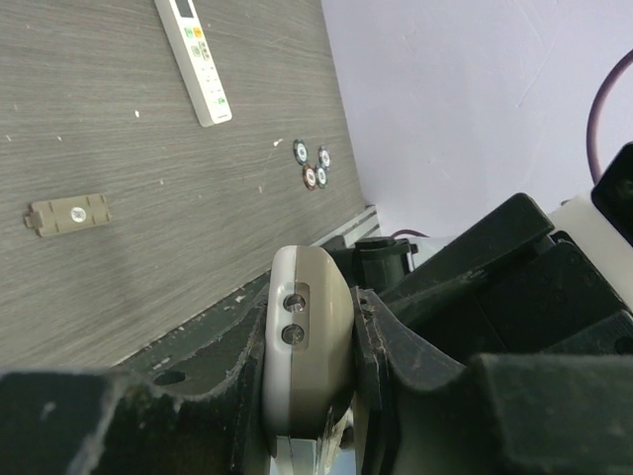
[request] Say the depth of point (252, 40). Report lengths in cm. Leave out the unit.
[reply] 56.5
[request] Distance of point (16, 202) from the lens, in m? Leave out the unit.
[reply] 0.282
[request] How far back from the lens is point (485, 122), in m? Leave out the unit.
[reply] 0.764
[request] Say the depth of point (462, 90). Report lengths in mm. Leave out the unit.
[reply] 765
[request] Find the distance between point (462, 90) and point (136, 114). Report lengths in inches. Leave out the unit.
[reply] 23.4
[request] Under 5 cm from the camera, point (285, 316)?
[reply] no
